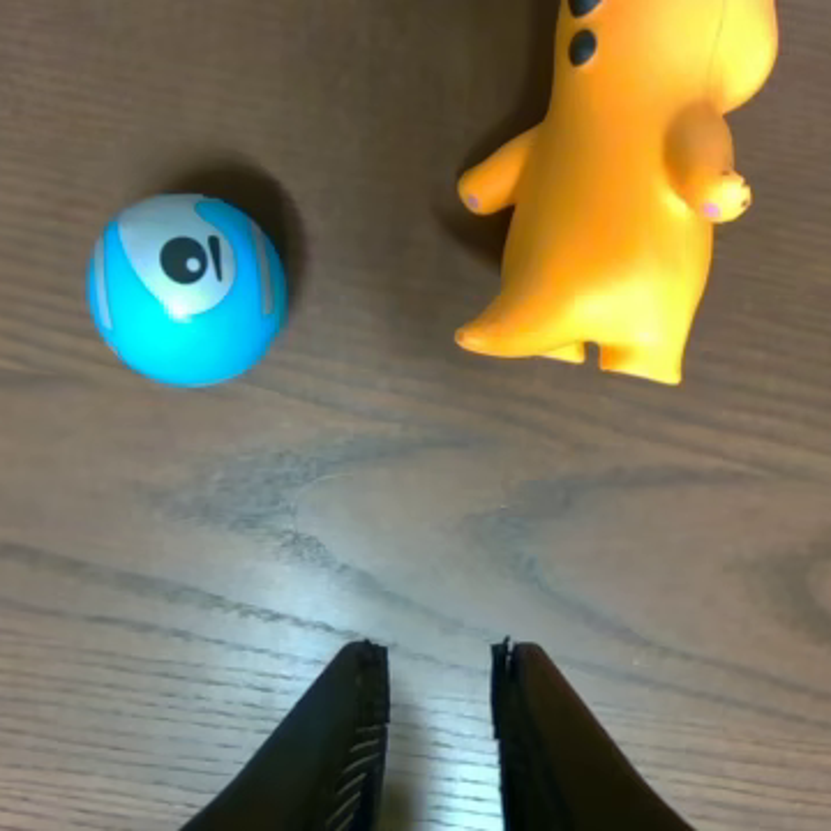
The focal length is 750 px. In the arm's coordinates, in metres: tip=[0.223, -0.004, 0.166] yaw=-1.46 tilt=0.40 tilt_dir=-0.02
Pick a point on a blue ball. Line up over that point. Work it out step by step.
Blue ball: at (188, 292)
Spot straight below the gripper: (401, 481)
Error right in the image ~ -0.062 m
Error up in the image ~ 0.061 m
Image right, in the arm's axes = (cos(yaw), sin(yaw)) = (cos(-1.46), sin(-1.46)) = (0.111, -0.994)
Image up, in the arm's axes = (-sin(yaw), cos(yaw)) = (0.994, 0.111)
Move = error right * image right + error up * image up = -0.062 * (0.111, -0.994) + 0.061 * (0.994, 0.111) = (0.054, 0.068) m
Target = tip + move = (0.223, -0.004) + (0.054, 0.068) = (0.277, 0.064) m
Distance to move = sqrt(0.054**2 + 0.068**2) = 0.087 m
Lined up before the move (within 0.02 m)? 0.087 >= 0.02, so no
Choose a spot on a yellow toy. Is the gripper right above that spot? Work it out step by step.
Yellow toy: at (619, 183)
Spot straight below the gripper: (401, 481)
Error right in the image ~ 0.058 m
Error up in the image ~ 0.093 m
Image right, in the arm's axes = (cos(yaw), sin(yaw)) = (cos(-1.46), sin(-1.46)) = (0.111, -0.994)
Image up, in the arm's axes = (-sin(yaw), cos(yaw)) = (0.994, 0.111)
Move = error right * image right + error up * image up = 0.058 * (0.111, -0.994) + 0.093 * (0.994, 0.111) = (0.099, -0.047) m
Target = tip + move = (0.223, -0.004) + (0.099, -0.047) = (0.322, -0.051) m
Distance to move = sqrt(0.099**2 + (-0.047)**2) = 0.110 m
Lined up (within 0.02 m)? 0.110 >= 0.02, so no
